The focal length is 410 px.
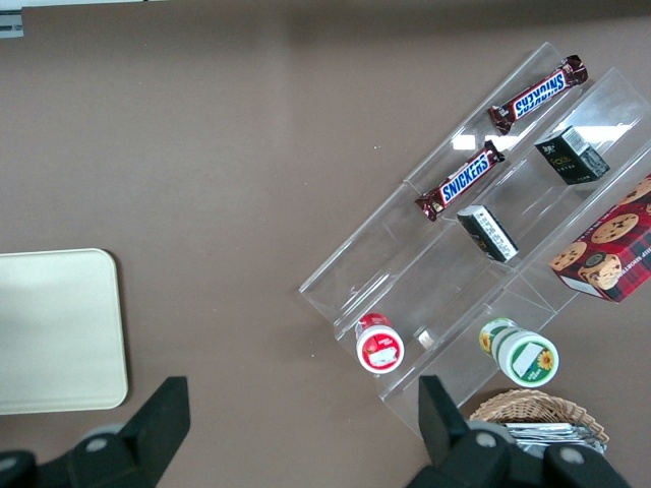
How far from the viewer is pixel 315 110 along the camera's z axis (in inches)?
23.83

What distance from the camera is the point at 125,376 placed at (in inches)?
24.76

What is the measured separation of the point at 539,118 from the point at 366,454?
57.8cm

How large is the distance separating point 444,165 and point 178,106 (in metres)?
0.407

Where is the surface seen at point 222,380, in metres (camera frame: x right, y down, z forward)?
(-0.172, 0.219, 0.634)

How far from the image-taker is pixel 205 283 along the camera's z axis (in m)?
0.623

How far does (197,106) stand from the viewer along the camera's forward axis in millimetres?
602

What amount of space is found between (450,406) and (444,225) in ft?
1.701

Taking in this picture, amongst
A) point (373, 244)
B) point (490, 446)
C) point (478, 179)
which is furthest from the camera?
point (373, 244)

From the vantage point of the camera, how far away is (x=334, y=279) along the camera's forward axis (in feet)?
2.050

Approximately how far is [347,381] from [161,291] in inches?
12.66

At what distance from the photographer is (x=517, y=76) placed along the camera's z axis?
606mm

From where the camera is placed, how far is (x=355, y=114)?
608 millimetres

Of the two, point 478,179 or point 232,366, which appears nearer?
point 478,179

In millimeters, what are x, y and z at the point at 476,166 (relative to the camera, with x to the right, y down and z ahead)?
(188, -97, 525)

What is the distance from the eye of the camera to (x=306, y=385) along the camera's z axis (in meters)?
0.635

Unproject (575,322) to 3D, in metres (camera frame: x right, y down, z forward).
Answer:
(0.379, 0.128, 0.633)

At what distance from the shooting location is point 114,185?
60.9cm

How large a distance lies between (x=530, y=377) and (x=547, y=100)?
15.03 inches

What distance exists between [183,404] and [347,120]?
534 mm

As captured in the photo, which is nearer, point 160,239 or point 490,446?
point 490,446

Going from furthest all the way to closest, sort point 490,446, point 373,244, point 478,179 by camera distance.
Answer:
point 373,244
point 478,179
point 490,446

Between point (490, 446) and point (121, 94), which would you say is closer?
point (490, 446)
